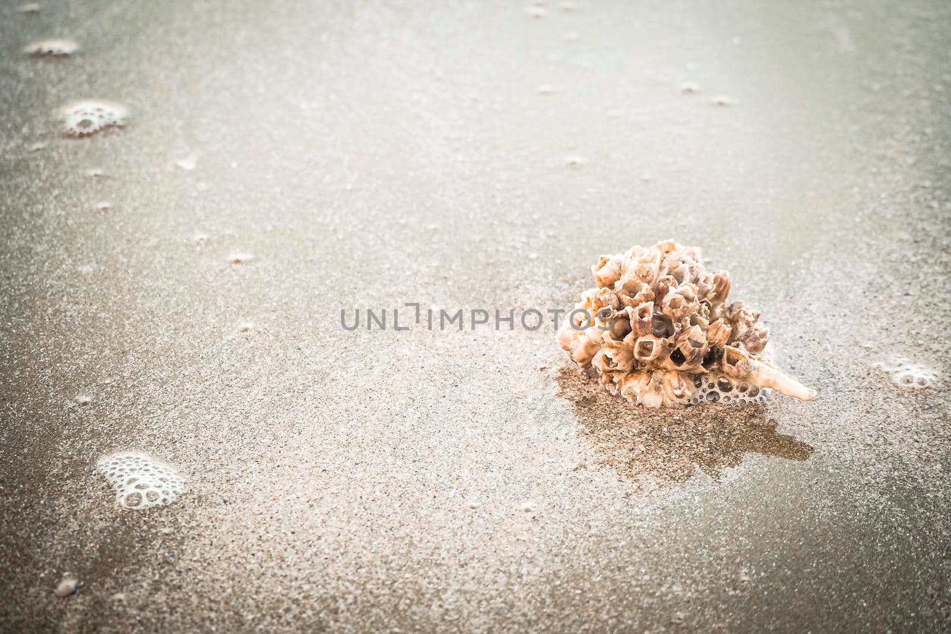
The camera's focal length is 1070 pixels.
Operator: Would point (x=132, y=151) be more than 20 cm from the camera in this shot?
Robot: Yes
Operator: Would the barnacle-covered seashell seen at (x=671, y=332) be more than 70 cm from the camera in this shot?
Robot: No
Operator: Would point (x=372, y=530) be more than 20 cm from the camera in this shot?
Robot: Yes
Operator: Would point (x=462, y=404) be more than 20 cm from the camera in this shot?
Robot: Yes
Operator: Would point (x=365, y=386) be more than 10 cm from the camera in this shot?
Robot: Yes
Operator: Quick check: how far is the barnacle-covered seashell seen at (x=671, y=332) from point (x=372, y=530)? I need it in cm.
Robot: I'd say 10.5 cm.
